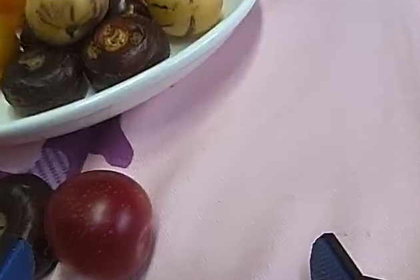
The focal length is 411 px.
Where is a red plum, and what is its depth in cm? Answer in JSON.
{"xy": [99, 226], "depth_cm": 12.6}
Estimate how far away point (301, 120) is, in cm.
18.3
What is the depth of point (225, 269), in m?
0.142
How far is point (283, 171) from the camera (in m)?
0.167
